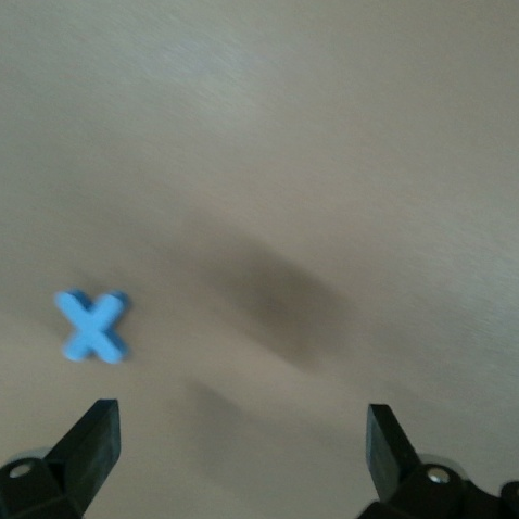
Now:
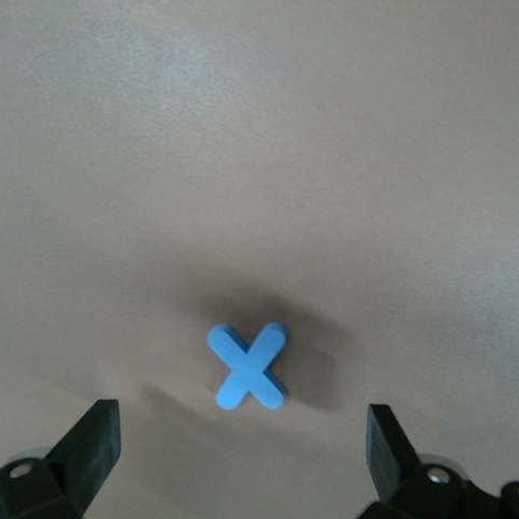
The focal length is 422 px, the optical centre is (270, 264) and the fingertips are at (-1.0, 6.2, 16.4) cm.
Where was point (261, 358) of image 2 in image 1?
[101, 320]
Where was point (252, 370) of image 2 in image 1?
[92, 329]
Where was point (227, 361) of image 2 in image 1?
[71, 319]
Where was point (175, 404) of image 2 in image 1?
[33, 354]
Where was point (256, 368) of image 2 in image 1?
[97, 328]
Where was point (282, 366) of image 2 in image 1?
[126, 328]
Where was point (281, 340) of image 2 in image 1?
[118, 305]
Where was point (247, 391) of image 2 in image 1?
[87, 346]
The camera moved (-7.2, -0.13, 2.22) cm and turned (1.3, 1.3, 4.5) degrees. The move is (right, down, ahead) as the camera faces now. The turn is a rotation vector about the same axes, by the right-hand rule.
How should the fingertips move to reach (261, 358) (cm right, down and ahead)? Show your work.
Match in image 1: (101, 320)
Lens distortion: small
Without the rotation = (101, 320) rotated by (-1.3, -1.3, -4.5) degrees = (95, 344)
Shift in x = 95 - 261 = -166 px
Pixels from centre = 95 - 270 = -175 px
Depth = (focal length × move right - pixels from centre × move ahead) / shift = (422 × (-7.2) - (-175) × 2.22) / (-166) = (-3038.4 - (-388.5)) / (-166) = -2649.9 / (-166) = 16.0 cm
Right of the camera = (x - centre x) × depth / focal length = (261 - 270) × 16.0 / 422 = -0.3 cm
Down from the camera = (y - centre y) × depth / focal length = (358 - 264) × 16.0 / 422 = 3.6 cm
From the fingertips = (right, down, depth) - fingertips = (-0.3, 3.6, 16.0) - (-1.0, 6.2, 16.4) = (0.7, -2.6, -0.4) cm
If I closed now, would that point be between the fingertips? no
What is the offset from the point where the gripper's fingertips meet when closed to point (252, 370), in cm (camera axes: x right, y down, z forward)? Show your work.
Match in image 1: (92, 329)
Lens distortion: small
Without the rotation = (92, 329) rotated by (-1.3, -1.3, -4.5) degrees = (86, 354)
Shift in x = 86 - 252 = -166 px
Pixels from centre = 86 - 270 = -184 px
Depth = (focal length × move right - pixels from centre × move ahead) / shift = (422 × (-7.2) - (-184) × 2.22) / (-166) = (-3038.4 - (-408.48)) / (-166) = -2629.92 / (-166) = 15.8 cm
Right of the camera = (x - centre x) × depth / focal length = (252 - 270) × 15.8 / 422 = -0.7 cm
Down from the camera = (y - centre y) × depth / focal length = (370 - 264) × 15.8 / 422 = 4.0 cm
From the fingertips = (right, down, depth) - fingertips = (-0.7, 4.0, 15.8) - (-1.0, 6.2, 16.4) = (0.3, -2.2, -0.6) cm
If I closed now, would that point be between the fingertips? no
